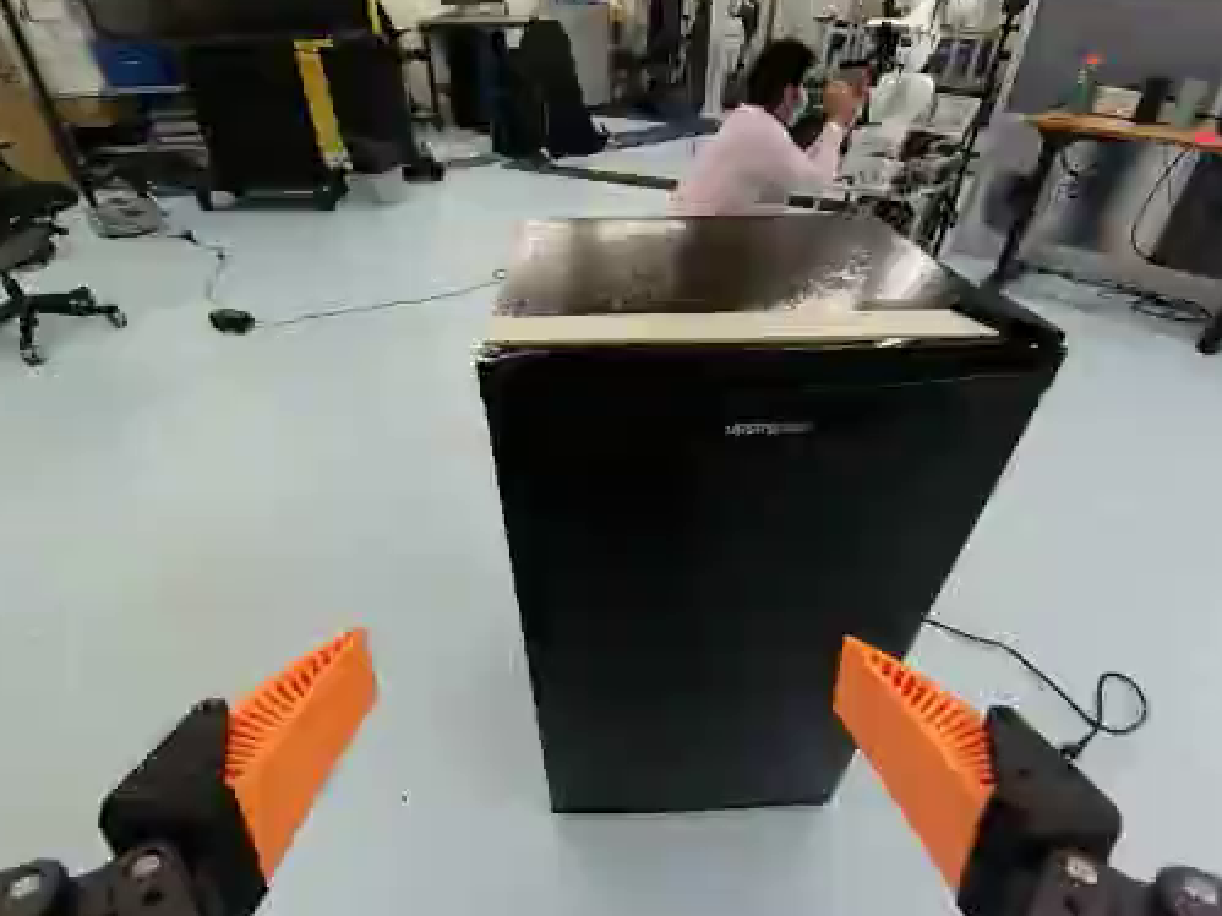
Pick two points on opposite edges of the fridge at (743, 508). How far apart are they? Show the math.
Real span ≈ 45.6 cm
Edges: (504, 521), (990, 496)
Span in the image = √((990 - 504)² + (521 - 496)²) = 487 px
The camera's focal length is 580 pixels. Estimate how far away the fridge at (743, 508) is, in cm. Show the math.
Depth = focal length · real span / span in the image = 580 · 45.6 / 487 = 54.3 cm
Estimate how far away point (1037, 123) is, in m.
2.381
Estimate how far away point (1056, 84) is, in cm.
249.2
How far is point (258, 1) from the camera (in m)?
2.899
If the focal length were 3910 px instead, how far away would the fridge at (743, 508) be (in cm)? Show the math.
Depth = focal length · real span / span in the image = 3910 · 45.6 / 487 = 366.1 cm
